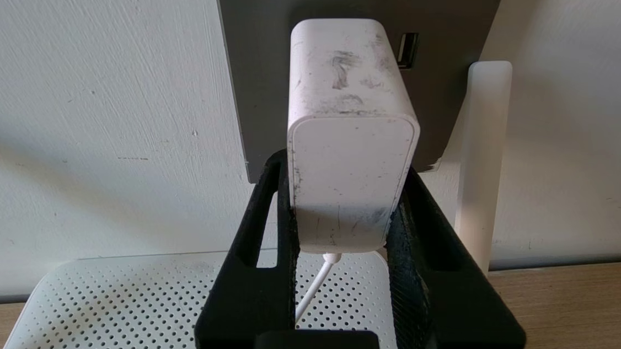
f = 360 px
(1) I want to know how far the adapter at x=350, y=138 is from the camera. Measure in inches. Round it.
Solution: Approximately 3 inches
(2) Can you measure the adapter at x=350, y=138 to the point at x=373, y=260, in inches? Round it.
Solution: Approximately 6 inches
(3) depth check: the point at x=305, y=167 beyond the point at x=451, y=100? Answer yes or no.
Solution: No
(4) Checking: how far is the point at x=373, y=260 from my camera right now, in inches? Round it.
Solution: Approximately 9 inches
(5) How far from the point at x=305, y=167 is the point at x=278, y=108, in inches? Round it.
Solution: Approximately 2 inches
